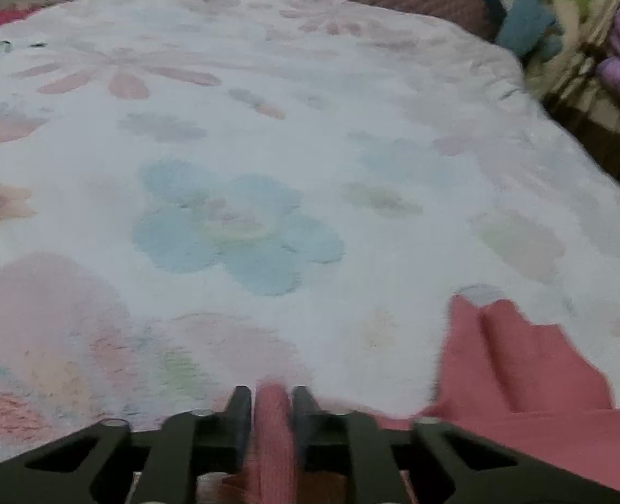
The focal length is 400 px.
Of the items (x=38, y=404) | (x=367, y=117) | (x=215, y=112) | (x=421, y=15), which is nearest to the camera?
(x=38, y=404)

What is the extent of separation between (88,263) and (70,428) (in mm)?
115

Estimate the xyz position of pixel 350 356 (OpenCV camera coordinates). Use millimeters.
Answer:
(25, 61, 234)

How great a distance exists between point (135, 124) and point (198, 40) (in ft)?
1.69

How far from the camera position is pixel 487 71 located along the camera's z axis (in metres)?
1.25

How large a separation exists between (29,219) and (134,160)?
0.12 m

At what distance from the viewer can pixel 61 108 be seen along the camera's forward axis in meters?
0.38

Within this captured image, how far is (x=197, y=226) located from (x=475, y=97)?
1.05 meters

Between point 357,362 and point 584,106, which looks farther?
point 584,106

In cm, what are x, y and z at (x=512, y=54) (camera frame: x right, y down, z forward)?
(87.0, -85.6, 142.8)

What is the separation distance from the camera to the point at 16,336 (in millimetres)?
150

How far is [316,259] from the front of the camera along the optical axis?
0.959 ft

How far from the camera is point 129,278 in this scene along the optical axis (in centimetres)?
22.5

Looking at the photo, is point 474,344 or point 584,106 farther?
point 584,106

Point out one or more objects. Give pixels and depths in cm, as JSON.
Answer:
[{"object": "pink knit garment", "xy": [535, 387], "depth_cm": 23.6}]

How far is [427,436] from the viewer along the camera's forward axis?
87 millimetres

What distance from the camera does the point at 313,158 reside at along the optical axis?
416 mm

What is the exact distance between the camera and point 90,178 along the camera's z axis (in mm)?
291
